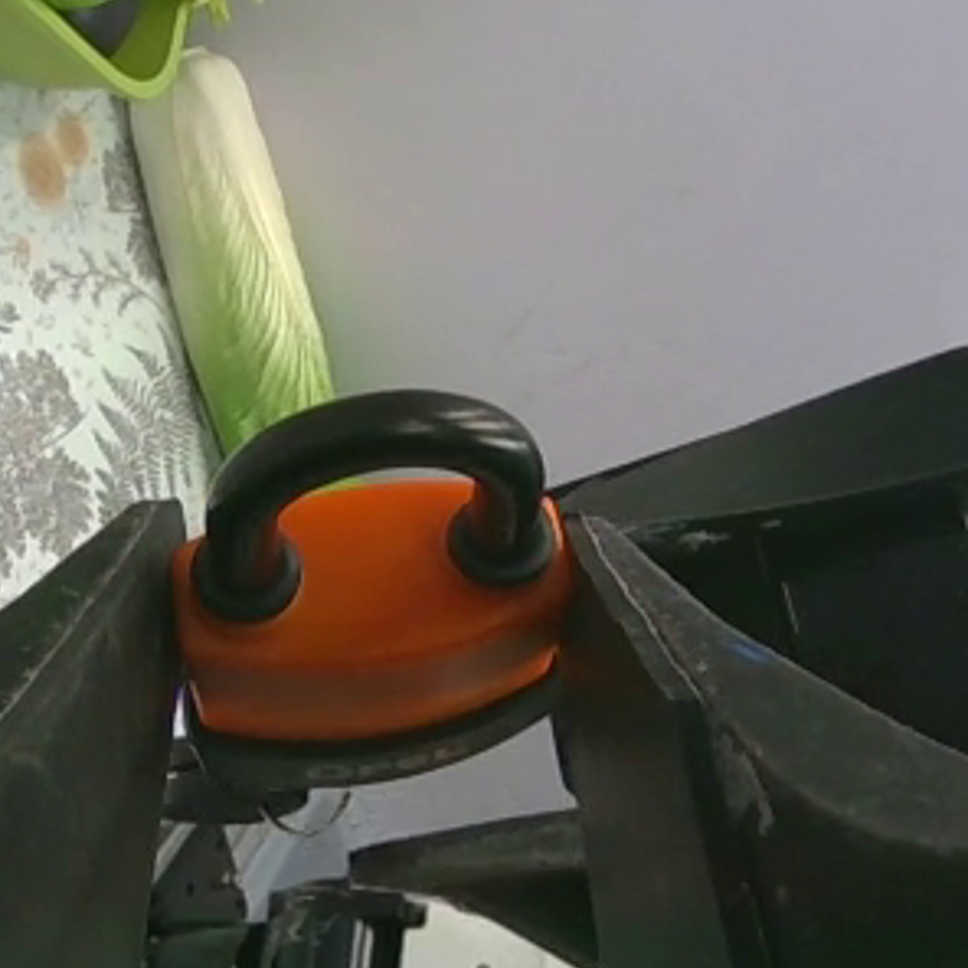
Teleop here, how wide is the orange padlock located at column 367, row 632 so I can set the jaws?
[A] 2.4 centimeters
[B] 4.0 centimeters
[B]
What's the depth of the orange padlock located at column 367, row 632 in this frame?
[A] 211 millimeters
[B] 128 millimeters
[B]
